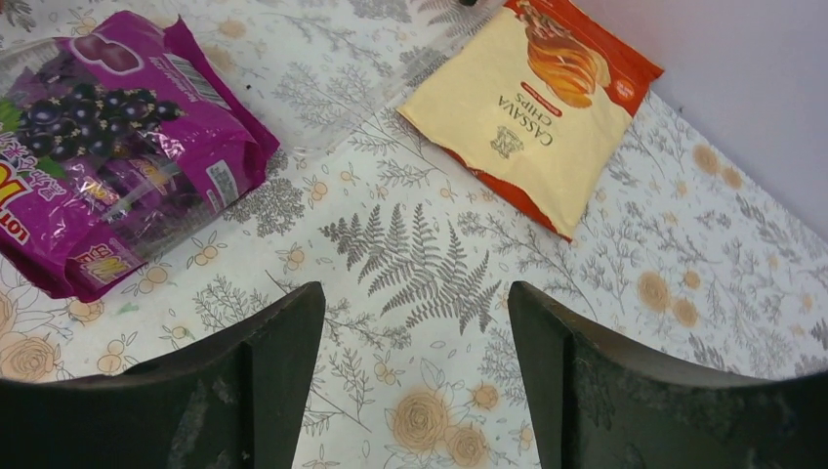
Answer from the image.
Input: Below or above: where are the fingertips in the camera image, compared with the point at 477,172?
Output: below
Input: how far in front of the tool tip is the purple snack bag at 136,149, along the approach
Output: 11.0 cm
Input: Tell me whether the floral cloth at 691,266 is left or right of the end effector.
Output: right
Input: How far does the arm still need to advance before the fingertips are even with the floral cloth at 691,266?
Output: 17.9 cm
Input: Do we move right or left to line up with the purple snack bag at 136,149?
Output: left
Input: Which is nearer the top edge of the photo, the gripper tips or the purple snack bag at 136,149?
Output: the purple snack bag at 136,149
